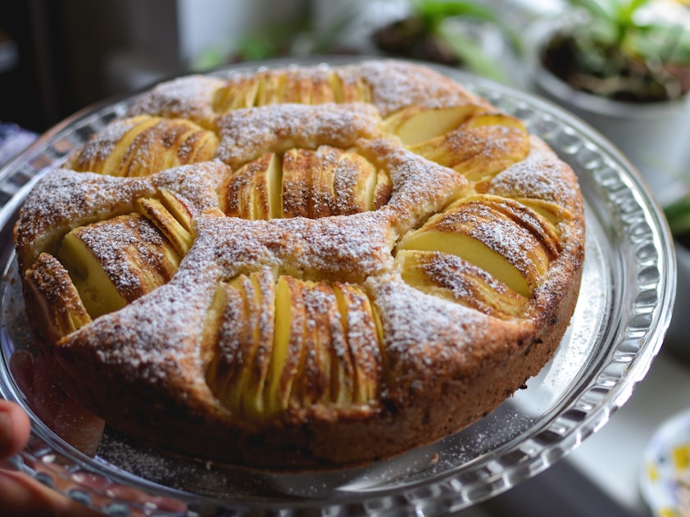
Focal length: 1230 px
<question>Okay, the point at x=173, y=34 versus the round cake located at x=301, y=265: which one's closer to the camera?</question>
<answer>the round cake located at x=301, y=265</answer>
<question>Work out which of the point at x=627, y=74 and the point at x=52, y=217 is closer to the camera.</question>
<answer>the point at x=52, y=217</answer>
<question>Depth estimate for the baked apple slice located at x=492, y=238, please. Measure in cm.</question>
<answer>about 56.9 cm</answer>
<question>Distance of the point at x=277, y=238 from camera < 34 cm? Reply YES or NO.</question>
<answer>NO</answer>
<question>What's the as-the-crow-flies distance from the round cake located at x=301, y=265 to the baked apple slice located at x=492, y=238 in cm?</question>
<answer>about 8.9 cm</answer>
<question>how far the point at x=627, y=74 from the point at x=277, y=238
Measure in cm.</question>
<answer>about 43.3 cm</answer>
